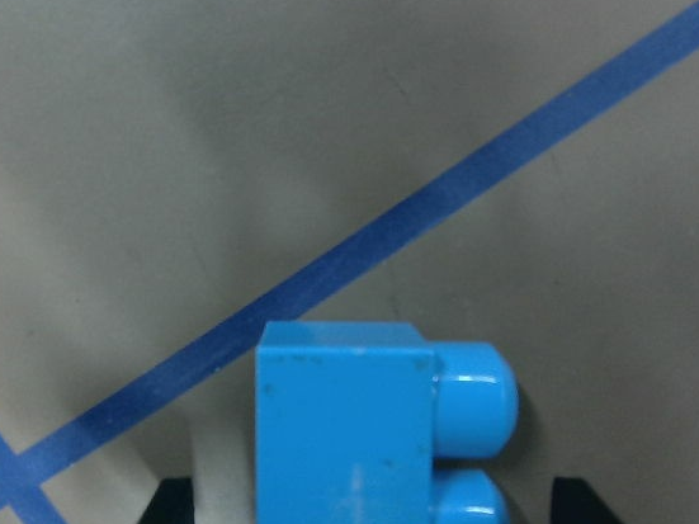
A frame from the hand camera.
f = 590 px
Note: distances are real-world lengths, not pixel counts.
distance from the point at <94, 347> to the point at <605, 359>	0.133 metres
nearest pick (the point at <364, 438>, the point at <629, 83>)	the point at <364, 438>
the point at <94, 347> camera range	0.149 metres
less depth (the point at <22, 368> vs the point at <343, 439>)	the point at <343, 439>
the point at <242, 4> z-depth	0.145 metres
